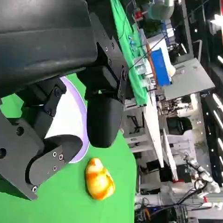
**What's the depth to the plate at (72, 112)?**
Approximately 44.6 cm.

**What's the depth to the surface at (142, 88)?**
Approximately 117.9 cm.

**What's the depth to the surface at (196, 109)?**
Approximately 437.3 cm.

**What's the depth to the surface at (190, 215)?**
Approximately 208.6 cm.

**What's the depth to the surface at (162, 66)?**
Approximately 116.2 cm.

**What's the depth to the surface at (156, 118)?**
Approximately 164.5 cm.

